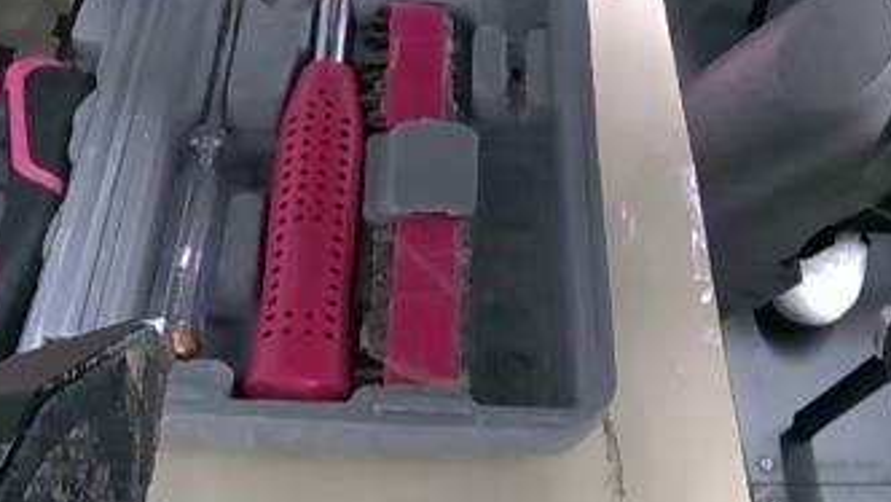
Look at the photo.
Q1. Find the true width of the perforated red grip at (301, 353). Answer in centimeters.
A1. Probably around 2.0 centimeters.

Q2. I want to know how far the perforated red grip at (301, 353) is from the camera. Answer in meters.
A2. Depth: 0.231 meters.

